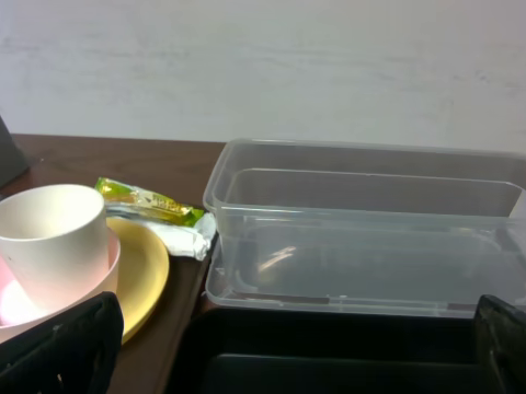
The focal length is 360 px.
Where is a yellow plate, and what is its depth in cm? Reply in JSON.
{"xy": [144, 273], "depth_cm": 31.3}
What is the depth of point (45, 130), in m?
0.61
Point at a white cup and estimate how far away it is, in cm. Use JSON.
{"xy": [63, 271], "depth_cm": 24.8}
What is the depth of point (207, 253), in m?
0.33
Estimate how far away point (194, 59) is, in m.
0.55
